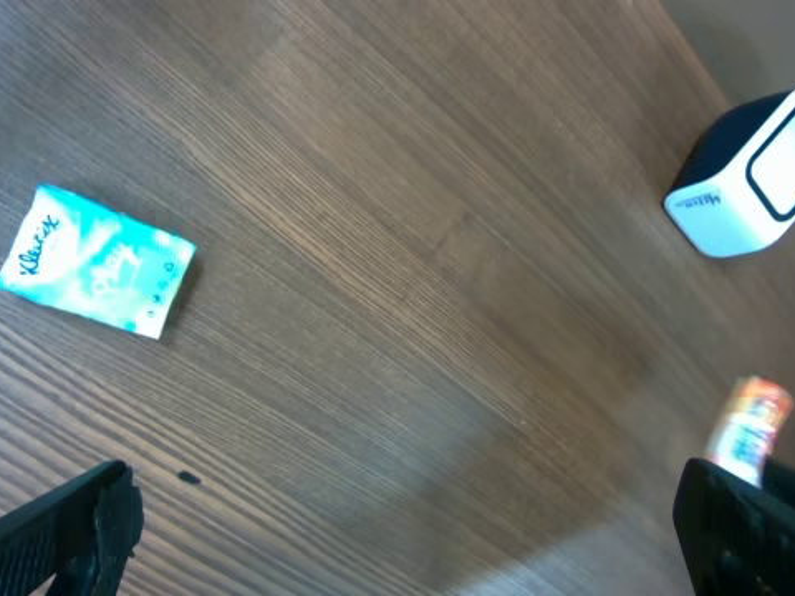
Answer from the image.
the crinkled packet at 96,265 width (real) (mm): 50
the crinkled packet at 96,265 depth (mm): 252
